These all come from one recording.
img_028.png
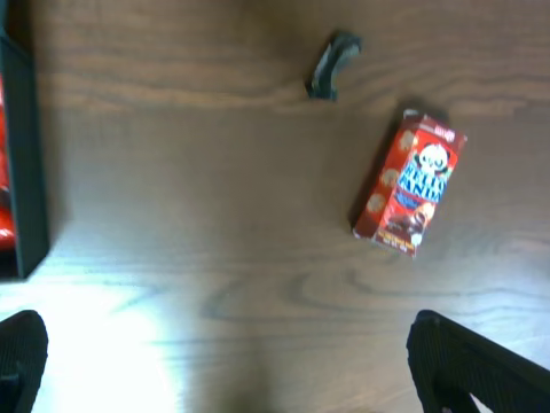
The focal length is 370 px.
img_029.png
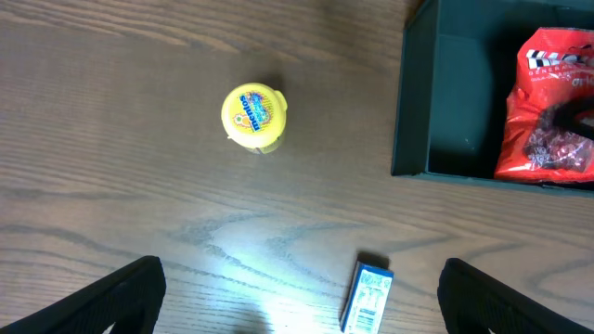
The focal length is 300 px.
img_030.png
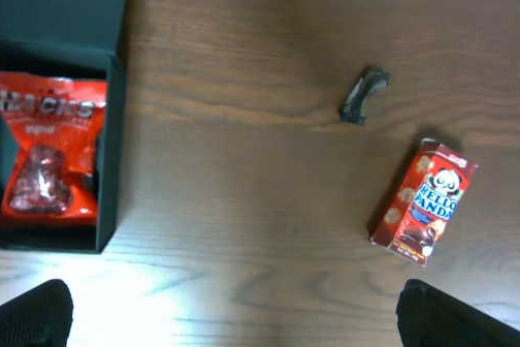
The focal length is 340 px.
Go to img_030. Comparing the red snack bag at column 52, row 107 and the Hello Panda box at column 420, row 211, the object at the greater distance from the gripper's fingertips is the Hello Panda box.
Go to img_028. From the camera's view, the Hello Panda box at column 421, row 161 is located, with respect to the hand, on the right.
